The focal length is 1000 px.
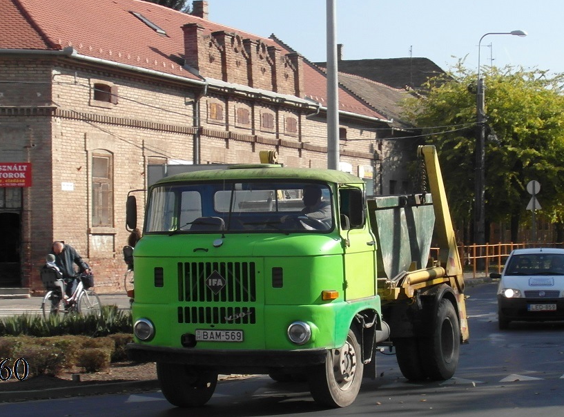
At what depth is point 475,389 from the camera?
1113 cm

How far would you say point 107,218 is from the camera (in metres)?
29.0

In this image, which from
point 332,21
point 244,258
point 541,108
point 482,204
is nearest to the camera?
point 244,258

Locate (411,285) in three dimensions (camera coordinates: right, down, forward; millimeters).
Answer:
(1434, 855, 11111)

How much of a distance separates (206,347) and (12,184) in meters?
18.7

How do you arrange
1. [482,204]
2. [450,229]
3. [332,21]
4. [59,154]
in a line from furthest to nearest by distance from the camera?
[482,204], [59,154], [332,21], [450,229]

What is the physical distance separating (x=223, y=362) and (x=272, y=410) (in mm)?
1059

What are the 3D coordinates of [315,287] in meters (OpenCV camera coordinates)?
(0.30, 0.72, 9.13)

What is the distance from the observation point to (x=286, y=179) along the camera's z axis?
971 centimetres

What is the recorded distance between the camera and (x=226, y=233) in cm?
950

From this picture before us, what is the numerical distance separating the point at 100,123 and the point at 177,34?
8789 mm

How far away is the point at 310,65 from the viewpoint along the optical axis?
152 feet

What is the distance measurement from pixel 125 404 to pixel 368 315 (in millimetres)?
2709

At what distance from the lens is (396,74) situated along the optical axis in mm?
67461

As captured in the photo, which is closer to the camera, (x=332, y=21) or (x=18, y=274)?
(x=332, y=21)

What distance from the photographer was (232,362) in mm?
9100

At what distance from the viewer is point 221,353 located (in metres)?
9.15

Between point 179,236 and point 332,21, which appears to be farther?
point 332,21

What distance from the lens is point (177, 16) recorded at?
39.3m

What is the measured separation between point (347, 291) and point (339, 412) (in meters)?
1.15

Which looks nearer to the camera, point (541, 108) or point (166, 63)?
point (166, 63)

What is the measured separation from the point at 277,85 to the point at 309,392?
26265 mm

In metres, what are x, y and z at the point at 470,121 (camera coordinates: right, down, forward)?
(8.34, -3.87, 44.10)
